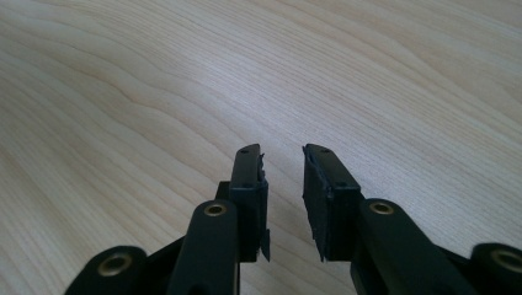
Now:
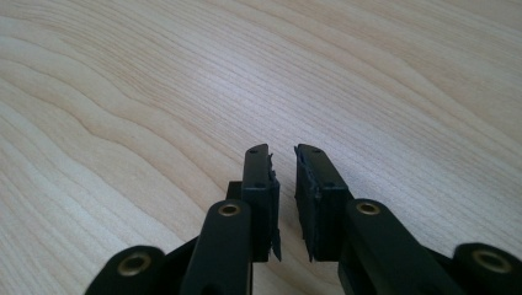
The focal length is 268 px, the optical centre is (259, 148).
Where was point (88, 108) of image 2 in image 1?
[127, 80]
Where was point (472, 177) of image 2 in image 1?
[453, 133]
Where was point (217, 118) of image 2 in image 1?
[241, 88]
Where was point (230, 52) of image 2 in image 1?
[250, 34]
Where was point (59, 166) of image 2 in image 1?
[105, 128]
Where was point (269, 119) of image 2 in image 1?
[285, 89]
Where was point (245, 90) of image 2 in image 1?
[264, 65]
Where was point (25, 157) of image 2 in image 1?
[75, 121]
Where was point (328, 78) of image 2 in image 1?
[334, 55]
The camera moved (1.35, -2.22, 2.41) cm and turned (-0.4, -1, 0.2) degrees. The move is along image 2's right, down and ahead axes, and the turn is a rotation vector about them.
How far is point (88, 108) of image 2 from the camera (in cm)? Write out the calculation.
Match in image 1: (127, 80)
Lens distortion: small
Corrected for the turn = (127, 80) rotated by (0.4, 1, -0.2) degrees = (132, 79)
Parallax in x = 132 − 88 = 44 px
Pixels from centre = 132 − 259 = -127 px
Depth = (focal length × move right − pixels from centre × move ahead) / parallax = (268 × 1.35 − (-127) × 2.41) / 44 = (361.8 − (-306.07)) / 44 = 667.87 / 44 = 15.2 cm
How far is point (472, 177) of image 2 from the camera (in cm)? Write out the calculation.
Match in image 1: (453, 133)
Lens distortion: small
Corrected for the turn = (453, 133) rotated by (0.4, 1, -0.2) degrees = (460, 130)
Parallax in y = 130 − 177 = -47 px
Pixels from centre = 130 − 148 = -18 px
Depth = (focal length × move down − pixels from centre × move ahead) / parallax = (268 × (-2.22) − (-18) × 2.41) / (-47) = (-594.96 − (-43.38)) / (-47) = -551.58 / (-47) = 11.7 cm
